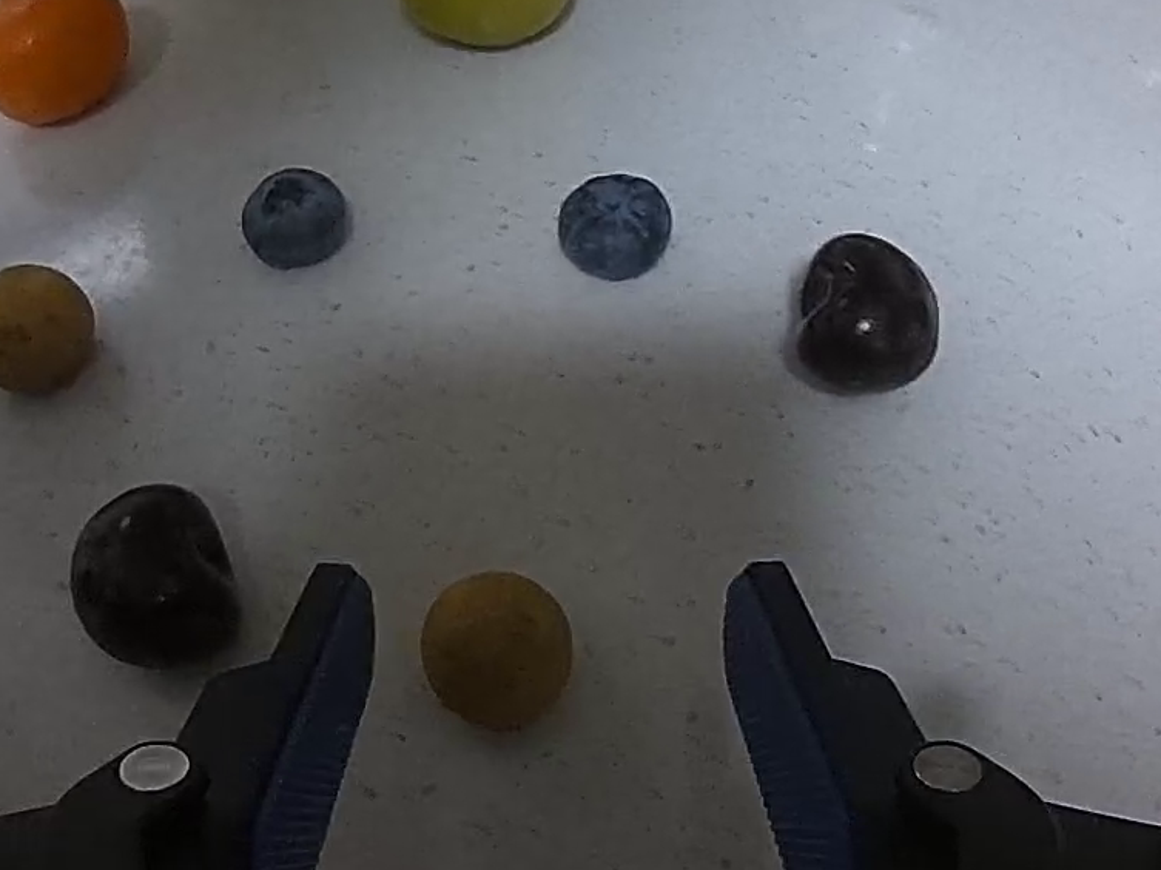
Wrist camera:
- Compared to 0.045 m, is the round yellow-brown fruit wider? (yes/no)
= no
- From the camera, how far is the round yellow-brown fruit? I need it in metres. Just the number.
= 0.128
